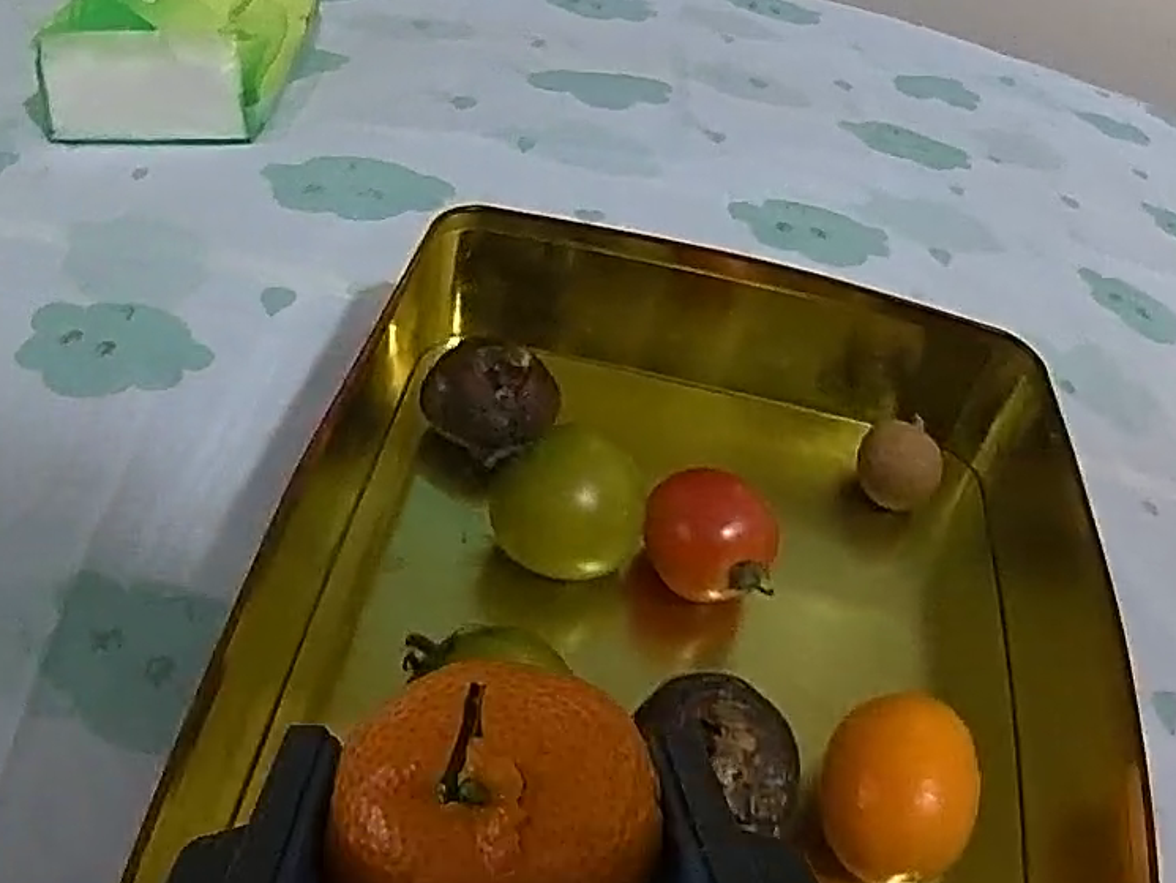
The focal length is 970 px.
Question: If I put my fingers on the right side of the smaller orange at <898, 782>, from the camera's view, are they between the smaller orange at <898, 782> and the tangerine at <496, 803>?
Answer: No

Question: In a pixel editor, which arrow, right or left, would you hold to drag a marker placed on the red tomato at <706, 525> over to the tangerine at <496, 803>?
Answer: Left

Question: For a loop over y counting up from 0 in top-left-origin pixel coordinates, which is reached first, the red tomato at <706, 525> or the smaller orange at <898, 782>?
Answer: The red tomato

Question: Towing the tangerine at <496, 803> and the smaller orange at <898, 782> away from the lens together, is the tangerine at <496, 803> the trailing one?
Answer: Yes

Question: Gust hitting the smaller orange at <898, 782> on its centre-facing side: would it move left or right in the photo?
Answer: Right

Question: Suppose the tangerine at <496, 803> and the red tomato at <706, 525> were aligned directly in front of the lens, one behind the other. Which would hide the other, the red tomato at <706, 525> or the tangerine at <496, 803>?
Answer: The tangerine

